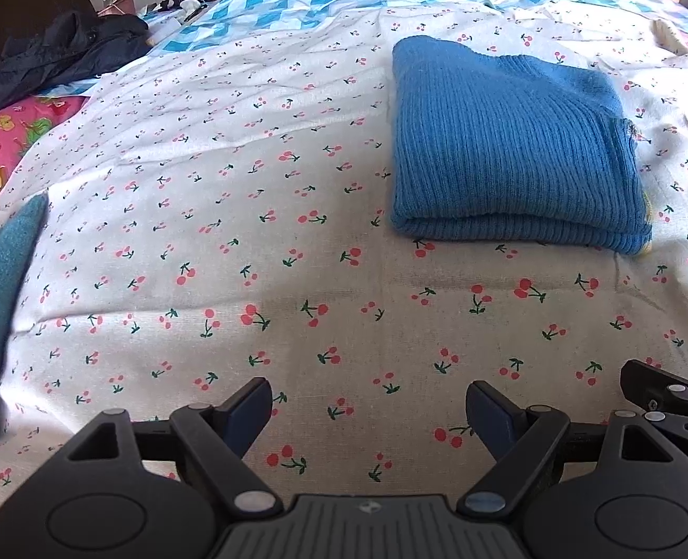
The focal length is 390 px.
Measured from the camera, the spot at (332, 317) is 20.9 cm away.
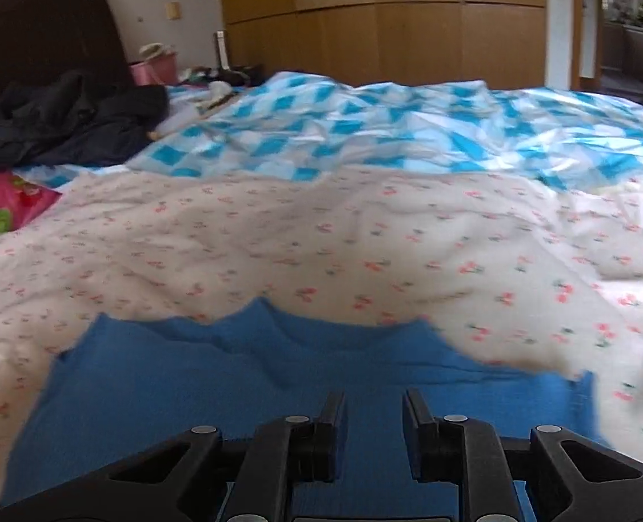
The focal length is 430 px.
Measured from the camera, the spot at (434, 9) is 176.7 cm away.
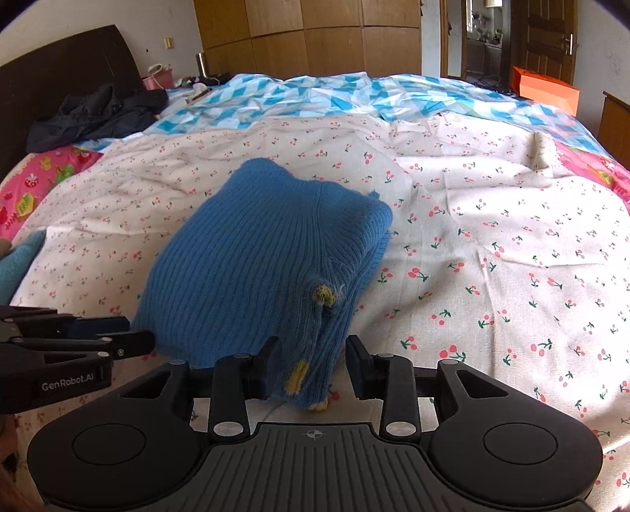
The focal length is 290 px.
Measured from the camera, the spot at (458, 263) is 23.3 cm away.
